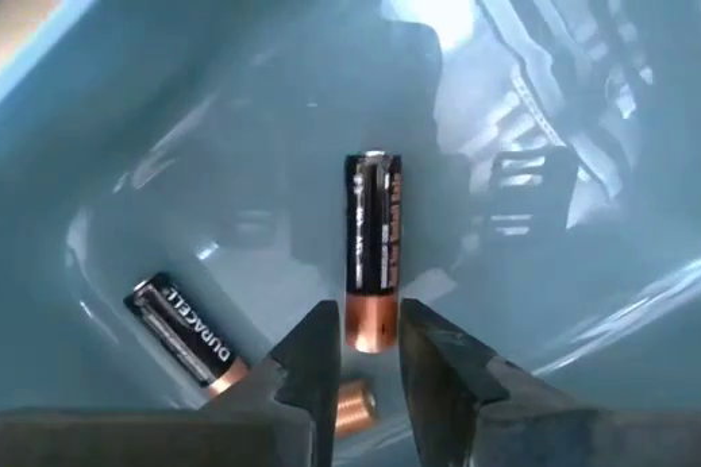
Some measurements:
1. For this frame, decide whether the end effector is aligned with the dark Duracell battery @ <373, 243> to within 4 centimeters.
Yes.
